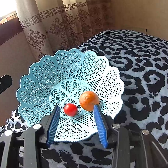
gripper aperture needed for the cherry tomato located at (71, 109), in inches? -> about 1.1 in
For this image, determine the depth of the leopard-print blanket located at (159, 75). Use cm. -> about 21.1 cm
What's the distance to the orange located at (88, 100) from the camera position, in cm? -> about 18.6 cm
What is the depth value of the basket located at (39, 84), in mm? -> about 235 mm
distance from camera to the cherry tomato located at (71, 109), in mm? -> about 183 mm
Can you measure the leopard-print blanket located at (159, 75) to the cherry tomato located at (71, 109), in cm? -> about 25.4 cm
